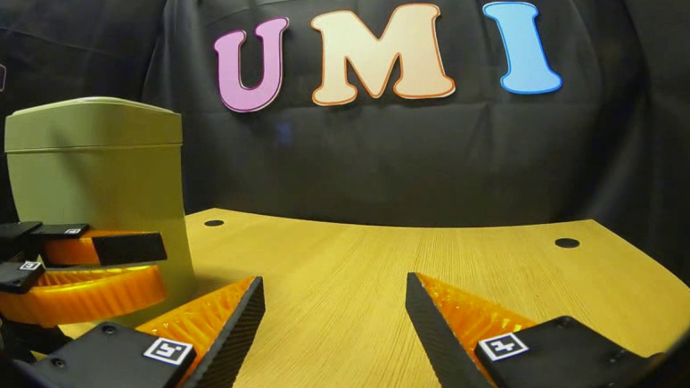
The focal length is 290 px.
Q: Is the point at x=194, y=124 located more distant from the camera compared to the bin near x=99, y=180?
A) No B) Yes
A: B)
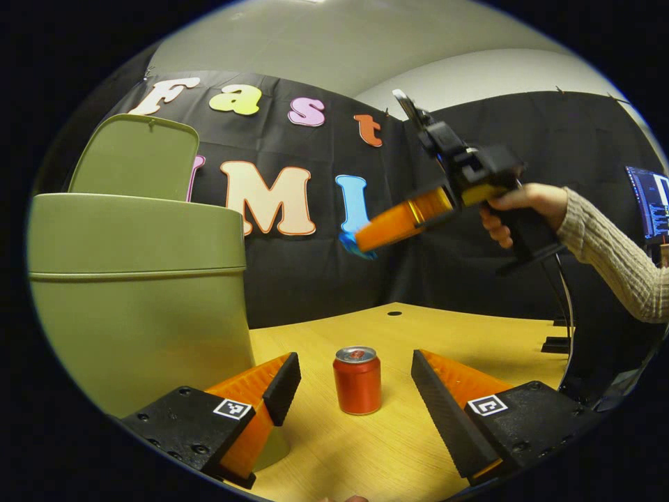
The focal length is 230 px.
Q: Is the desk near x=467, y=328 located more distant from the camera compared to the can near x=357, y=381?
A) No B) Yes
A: B)
